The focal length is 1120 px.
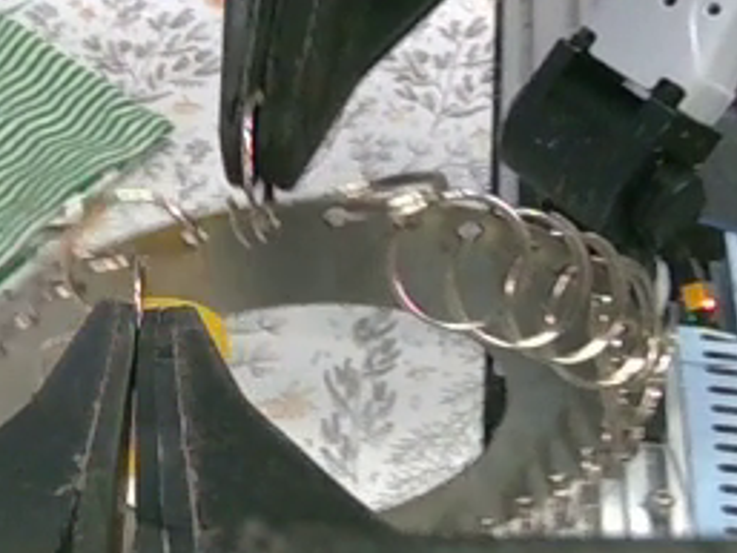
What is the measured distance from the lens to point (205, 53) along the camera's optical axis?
2.469 ft

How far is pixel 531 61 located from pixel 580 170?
24.8cm

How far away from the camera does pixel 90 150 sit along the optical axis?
67.5 centimetres

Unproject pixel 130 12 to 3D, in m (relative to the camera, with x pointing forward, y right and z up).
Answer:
(0.779, -0.170, 0.190)

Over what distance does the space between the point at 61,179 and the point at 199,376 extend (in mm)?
578

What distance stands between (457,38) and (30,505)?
0.718m

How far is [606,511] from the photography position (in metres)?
0.554

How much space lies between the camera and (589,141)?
20.44 inches

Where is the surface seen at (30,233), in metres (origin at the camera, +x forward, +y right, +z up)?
(0.632, -0.197, 0.024)

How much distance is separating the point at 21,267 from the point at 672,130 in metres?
0.354

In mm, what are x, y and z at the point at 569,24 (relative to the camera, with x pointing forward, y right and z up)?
(779, 133, 171)

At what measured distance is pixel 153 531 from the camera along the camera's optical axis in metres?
0.076

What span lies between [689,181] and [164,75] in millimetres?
361

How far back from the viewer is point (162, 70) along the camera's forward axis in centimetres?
74.1

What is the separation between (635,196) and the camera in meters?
0.522

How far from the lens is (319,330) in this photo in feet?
2.005

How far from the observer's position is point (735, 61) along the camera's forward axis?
1.669 feet

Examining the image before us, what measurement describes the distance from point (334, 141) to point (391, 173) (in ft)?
0.146
